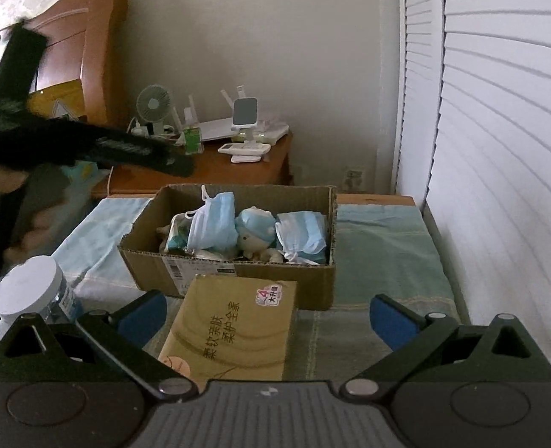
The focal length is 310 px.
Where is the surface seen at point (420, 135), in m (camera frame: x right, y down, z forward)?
(0.325, -0.197, 0.636)

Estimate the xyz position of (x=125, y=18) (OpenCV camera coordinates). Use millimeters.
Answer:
(-493, -678, 796)

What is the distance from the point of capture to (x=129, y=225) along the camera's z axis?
47.4cm

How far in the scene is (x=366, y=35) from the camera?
0.776 meters

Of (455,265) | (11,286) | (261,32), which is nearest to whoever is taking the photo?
(11,286)

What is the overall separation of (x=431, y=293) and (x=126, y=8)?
1.117 m

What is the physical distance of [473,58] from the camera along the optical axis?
0.268m

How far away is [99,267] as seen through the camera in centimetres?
39.2

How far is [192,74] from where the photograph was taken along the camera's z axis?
0.924m

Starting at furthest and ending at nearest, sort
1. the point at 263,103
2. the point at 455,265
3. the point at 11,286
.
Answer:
the point at 263,103, the point at 455,265, the point at 11,286

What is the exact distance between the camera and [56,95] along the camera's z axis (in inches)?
27.18

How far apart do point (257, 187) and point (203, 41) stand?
735mm

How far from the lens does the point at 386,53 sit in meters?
0.782

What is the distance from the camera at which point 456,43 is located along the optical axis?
306 millimetres

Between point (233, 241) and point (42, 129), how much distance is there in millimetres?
219

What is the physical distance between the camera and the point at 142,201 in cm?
53.4

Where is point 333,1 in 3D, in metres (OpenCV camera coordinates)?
(0.171, -0.638, 0.739)

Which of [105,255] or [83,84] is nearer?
[105,255]

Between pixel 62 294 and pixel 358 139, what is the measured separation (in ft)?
2.993

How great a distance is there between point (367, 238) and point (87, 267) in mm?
389

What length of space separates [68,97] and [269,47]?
618mm

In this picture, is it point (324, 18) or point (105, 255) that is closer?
point (105, 255)

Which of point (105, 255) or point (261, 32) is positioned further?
point (261, 32)
